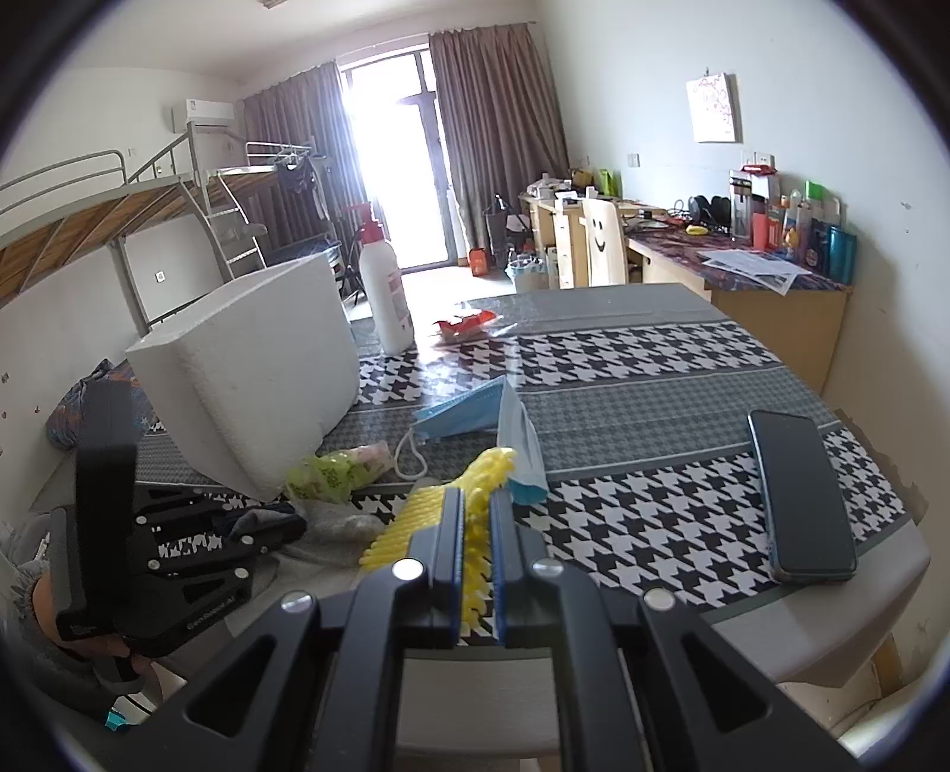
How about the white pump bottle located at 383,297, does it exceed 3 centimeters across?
Yes
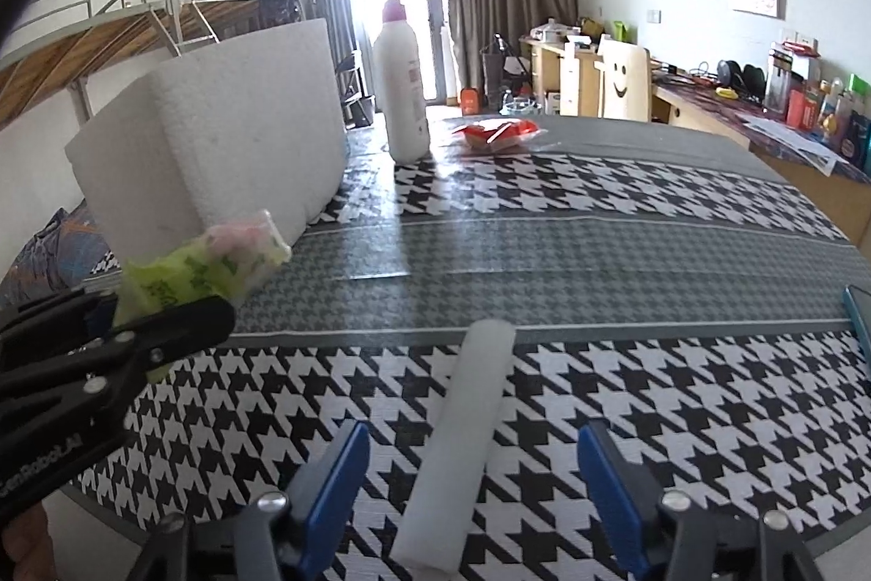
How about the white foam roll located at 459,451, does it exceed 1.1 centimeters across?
Yes
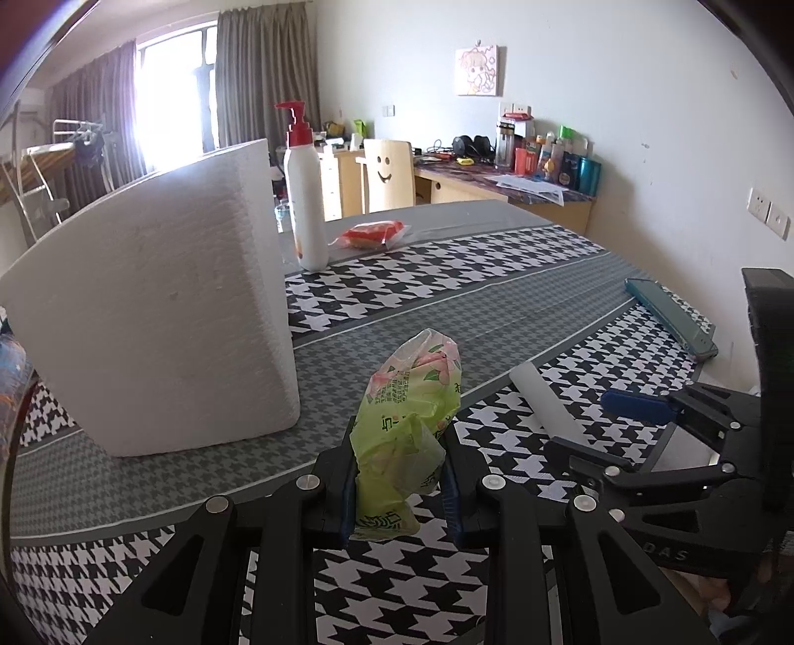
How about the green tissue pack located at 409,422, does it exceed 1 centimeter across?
Yes
